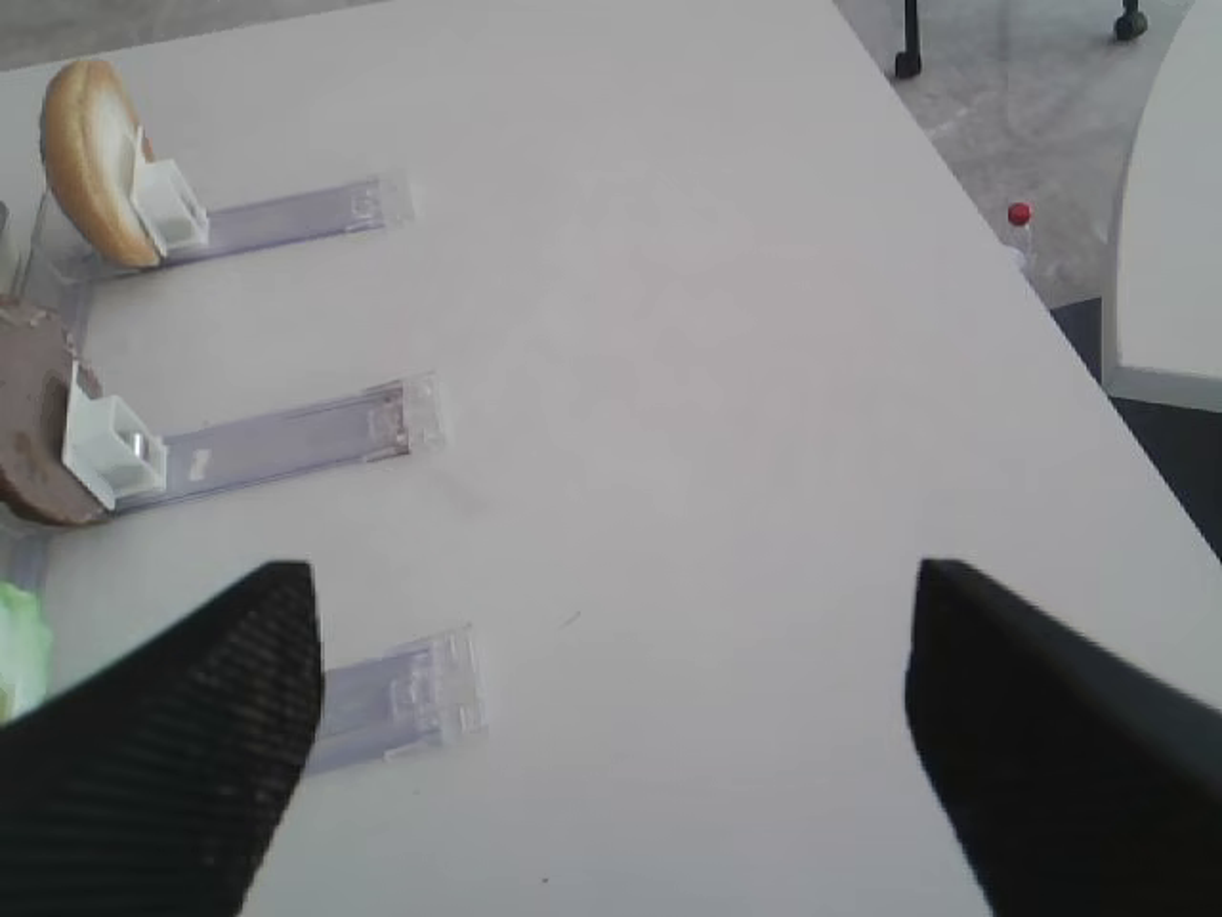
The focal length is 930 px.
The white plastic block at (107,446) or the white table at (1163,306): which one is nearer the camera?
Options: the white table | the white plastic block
the white plastic block
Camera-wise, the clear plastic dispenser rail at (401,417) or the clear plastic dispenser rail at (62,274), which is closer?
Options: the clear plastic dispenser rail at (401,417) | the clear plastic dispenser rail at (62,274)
the clear plastic dispenser rail at (401,417)
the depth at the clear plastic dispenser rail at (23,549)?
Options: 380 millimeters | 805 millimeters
380 millimeters
